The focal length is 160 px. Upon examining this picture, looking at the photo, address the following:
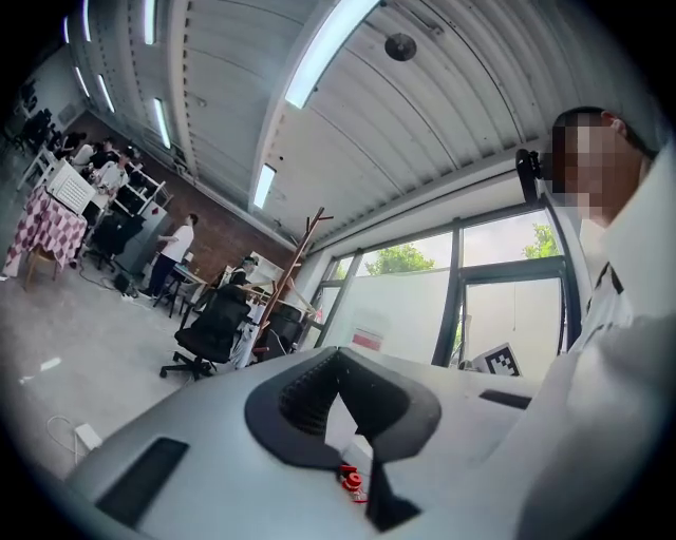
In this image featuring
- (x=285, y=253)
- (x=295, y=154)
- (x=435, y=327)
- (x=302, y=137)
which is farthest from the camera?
(x=285, y=253)

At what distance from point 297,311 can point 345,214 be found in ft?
5.977

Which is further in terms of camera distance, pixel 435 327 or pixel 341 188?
pixel 341 188

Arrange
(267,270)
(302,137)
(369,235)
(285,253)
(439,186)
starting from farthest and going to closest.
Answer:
(285,253), (267,270), (369,235), (302,137), (439,186)

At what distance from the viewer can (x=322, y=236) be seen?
3767 mm

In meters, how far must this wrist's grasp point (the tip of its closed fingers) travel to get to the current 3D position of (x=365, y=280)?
2.385

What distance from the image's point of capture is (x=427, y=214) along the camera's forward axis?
1686mm

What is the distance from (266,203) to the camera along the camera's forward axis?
3.330 metres

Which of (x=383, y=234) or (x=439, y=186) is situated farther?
(x=383, y=234)

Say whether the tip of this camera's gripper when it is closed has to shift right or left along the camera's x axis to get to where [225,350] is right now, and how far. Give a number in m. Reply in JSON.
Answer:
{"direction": "left", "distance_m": 1.173}

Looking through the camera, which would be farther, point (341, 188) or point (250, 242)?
point (250, 242)

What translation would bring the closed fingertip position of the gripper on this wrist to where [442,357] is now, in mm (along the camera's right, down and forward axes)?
(784, 610, 888)

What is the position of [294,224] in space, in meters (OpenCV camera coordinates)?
(-1.059, -1.123, 3.735)

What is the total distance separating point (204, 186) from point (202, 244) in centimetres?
142.8

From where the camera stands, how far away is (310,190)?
2510 mm

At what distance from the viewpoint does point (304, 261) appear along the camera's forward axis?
14.602ft

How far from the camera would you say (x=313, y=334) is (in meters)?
2.984

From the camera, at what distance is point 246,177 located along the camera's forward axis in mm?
2730

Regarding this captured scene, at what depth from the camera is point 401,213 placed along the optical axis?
76.82 inches

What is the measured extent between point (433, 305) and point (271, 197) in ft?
11.247

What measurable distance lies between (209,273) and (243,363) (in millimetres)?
3618

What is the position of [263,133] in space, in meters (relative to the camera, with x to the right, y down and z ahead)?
(-0.921, -1.705, 1.517)

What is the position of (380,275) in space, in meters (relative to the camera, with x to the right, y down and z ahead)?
(0.617, 0.083, 2.237)

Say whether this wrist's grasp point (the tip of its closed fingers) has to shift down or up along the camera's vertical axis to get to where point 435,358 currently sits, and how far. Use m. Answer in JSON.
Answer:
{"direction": "down", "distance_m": 0.630}

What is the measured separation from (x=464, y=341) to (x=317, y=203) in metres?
2.852

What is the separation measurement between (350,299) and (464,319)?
164.7 cm

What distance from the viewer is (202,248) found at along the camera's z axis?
3.109m
